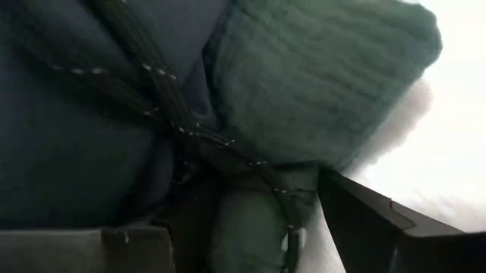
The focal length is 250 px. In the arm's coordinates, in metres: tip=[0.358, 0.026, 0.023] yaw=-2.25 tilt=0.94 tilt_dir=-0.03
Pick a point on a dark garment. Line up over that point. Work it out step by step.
Dark garment: pixel (85, 158)
Where the gripper would land: (267, 179)
Gap right in the picture ≈ -0.008 m
Gap up in the picture ≈ -0.003 m
Picture right, in the arm's axes = (cos(yaw), sin(yaw)) = (cos(-2.25), sin(-2.25)) = (-0.628, -0.778)
Picture up, in the arm's axes = (-sin(yaw), cos(yaw)) = (0.778, -0.628)
Move = gap right × picture right + gap up × picture up = -0.008 × (-0.628, -0.778) + (-0.003) × (0.778, -0.628) = (0.003, 0.008) m
Target = tip + move = (0.358, 0.026) + (0.003, 0.008) = (0.361, 0.034) m
Length of the move = √(0.003² + 0.008²) = 0.009 m
Already lined up (within 0.02 m)? 0.009 < 0.02, so yes
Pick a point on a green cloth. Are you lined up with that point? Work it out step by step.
Green cloth: pixel (320, 60)
Where the gripper would land: (267, 179)
Gap right in the picture ≈ 0.038 m
Gap up in the picture ≈ 0.033 m
Picture right, in the arm's axes = (cos(yaw), sin(yaw)) = (cos(-2.25), sin(-2.25)) = (-0.628, -0.778)
Picture up, in the arm's axes = (-sin(yaw), cos(yaw)) = (0.778, -0.628)
Move = gap right × picture right + gap up × picture up = 0.038 × (-0.628, -0.778) + 0.033 × (0.778, -0.628) = (0.002, -0.050) m
Target = tip + move = (0.358, 0.026) + (0.002, -0.050) = (0.360, -0.024) m
Length of the move = √(0.002² + (-0.050)²) = 0.050 m
Lined up (within 0.02 m)? 0.050 ≥ 0.02, so no
